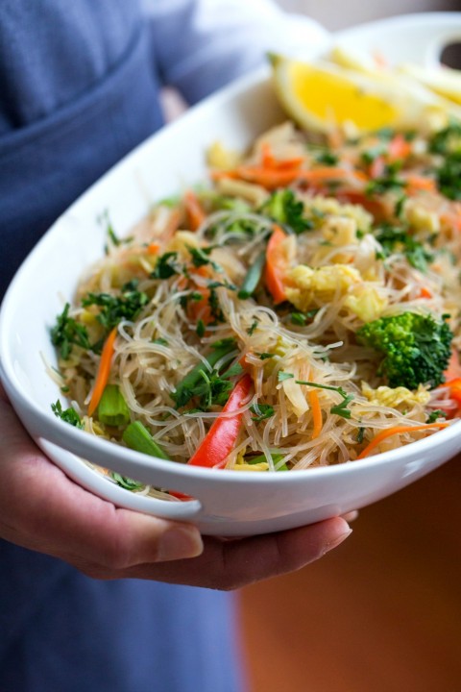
The true length of the lemon wedge at pixel (351, 97), not its pixel size, is eight centimetres.
The real-world width of the broccoli floret at pixel (409, 348) is close to three centimetres.
